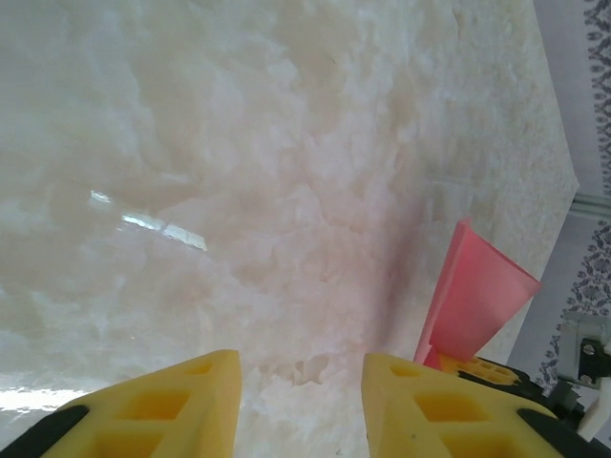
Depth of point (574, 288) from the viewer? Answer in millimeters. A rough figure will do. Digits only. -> 778
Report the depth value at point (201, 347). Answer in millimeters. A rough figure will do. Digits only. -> 222
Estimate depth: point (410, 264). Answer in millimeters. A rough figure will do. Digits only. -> 362
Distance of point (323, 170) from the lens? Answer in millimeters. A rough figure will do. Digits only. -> 251
